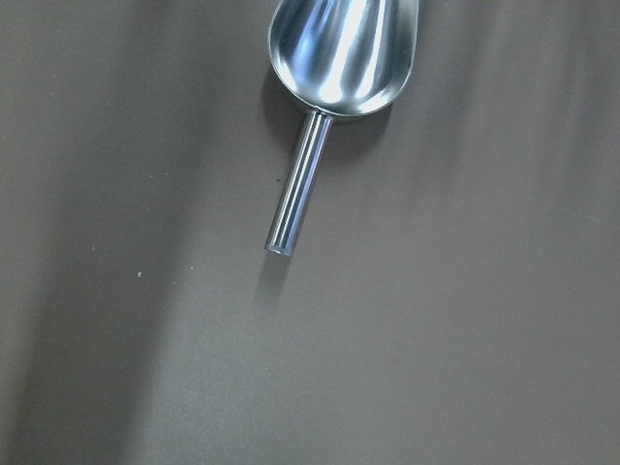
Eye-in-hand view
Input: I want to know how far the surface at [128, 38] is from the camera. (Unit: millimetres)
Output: About 316 mm.
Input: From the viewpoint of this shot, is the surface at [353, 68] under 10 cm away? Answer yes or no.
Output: No.
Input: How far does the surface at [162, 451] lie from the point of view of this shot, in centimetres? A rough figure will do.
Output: About 33 cm.
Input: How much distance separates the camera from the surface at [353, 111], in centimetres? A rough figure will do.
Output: About 30 cm.
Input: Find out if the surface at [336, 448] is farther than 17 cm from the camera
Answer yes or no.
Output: Yes.
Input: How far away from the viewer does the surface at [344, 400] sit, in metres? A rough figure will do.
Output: About 0.35 m.
